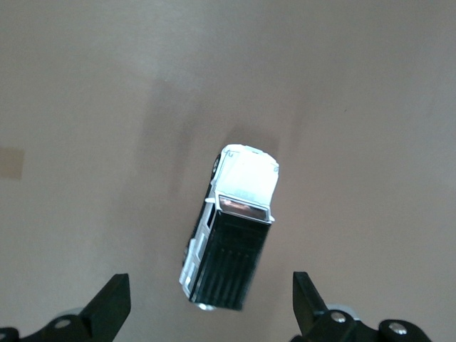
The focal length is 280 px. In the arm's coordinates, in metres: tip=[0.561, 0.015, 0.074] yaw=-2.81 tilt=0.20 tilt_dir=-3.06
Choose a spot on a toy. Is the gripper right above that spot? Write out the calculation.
Toy: at (231, 232)
Going straight down, the gripper lands at: (206, 253)
Gap right in the image ≈ 0.019 m
Gap up in the image ≈ 0.013 m
Image right, in the arm's axes = (cos(yaw), sin(yaw)) = (cos(-2.81), sin(-2.81)) = (-0.946, -0.326)
Image up, in the arm's axes = (-sin(yaw), cos(yaw)) = (0.326, -0.946)
Move = gap right × image right + gap up × image up = 0.019 × (-0.946, -0.326) + 0.013 × (0.326, -0.946) = (-0.014, -0.018) m
New position = tip + move = (0.561, 0.015) + (-0.014, -0.018) = (0.547, -0.003) m
Distance to move = √((-0.014)² + (-0.018)²) = 0.023 m
Lined up (within 0.02 m)? 0.023 ≥ 0.02, so no
